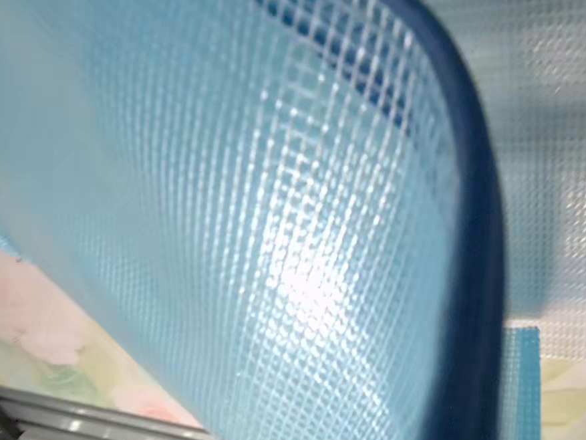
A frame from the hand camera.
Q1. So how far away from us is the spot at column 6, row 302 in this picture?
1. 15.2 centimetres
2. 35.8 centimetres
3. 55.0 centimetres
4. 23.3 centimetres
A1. 2

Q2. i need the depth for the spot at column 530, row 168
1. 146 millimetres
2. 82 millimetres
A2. 1

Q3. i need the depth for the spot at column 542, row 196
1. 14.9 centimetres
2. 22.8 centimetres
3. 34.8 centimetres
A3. 1

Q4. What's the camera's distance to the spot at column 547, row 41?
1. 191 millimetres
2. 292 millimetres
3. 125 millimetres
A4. 3

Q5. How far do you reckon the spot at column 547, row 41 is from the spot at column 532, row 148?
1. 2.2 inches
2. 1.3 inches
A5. 2

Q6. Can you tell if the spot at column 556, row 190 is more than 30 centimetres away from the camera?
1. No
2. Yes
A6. 1

